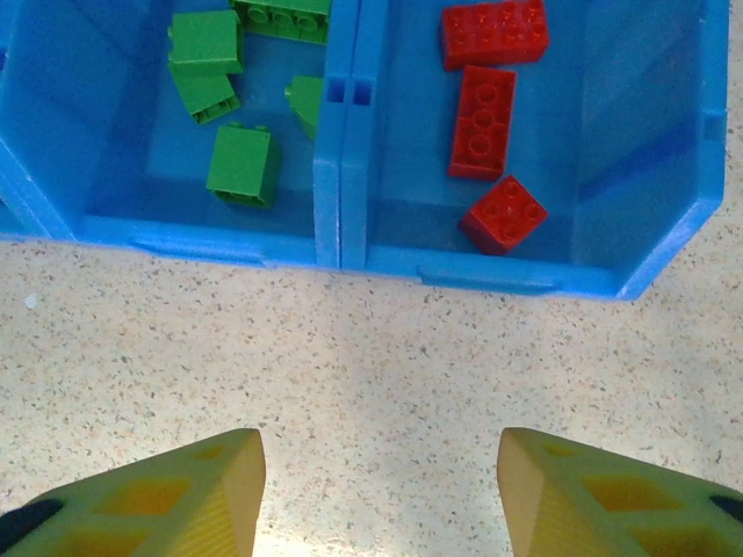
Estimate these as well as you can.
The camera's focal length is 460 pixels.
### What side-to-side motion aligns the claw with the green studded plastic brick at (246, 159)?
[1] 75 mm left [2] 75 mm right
1

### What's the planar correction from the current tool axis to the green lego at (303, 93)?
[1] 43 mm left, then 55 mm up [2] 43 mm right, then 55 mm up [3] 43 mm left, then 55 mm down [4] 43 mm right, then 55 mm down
1

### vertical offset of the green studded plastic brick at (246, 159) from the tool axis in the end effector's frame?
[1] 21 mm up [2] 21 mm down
1

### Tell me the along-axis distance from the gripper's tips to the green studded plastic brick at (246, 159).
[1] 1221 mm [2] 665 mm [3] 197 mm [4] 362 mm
3

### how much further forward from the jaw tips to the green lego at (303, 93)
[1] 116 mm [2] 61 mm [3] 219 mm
3

